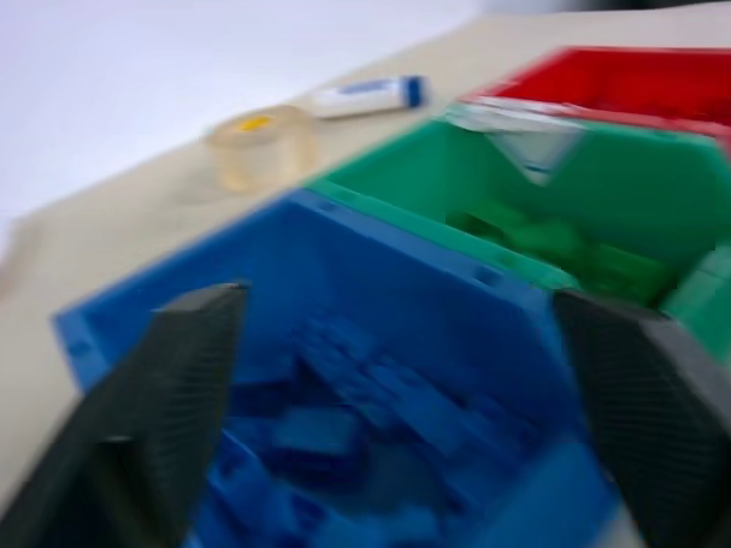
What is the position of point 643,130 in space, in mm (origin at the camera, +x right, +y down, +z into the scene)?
(132, -68, 222)

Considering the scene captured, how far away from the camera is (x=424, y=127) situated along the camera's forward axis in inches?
11.10

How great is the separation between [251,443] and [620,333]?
178mm

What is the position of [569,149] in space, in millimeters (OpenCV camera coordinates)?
(109, -67, 252)

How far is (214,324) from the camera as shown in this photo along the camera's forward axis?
82 mm

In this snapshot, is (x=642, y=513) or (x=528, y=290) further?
(x=528, y=290)

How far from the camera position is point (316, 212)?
0.230 m

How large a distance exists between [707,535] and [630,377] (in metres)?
0.022

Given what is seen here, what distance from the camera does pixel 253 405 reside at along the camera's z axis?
23.1 centimetres

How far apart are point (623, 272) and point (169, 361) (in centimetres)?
24.1

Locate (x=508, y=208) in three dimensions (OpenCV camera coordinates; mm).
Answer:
(90, -41, 298)

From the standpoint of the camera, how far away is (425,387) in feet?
0.703

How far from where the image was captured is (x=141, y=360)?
2.61 inches

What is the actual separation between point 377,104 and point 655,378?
0.535 meters

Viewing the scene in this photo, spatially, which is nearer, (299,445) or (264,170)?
(299,445)

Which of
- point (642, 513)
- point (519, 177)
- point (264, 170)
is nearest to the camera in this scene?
point (642, 513)

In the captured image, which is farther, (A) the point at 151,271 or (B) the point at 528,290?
(A) the point at 151,271

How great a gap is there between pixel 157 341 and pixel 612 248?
0.250 metres

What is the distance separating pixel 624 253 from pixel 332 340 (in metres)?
0.162

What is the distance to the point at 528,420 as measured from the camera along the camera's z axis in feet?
0.600

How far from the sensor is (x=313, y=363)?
0.244 m

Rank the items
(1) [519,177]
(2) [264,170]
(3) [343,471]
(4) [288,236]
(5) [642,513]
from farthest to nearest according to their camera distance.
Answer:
(2) [264,170], (1) [519,177], (4) [288,236], (3) [343,471], (5) [642,513]

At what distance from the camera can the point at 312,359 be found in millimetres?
246
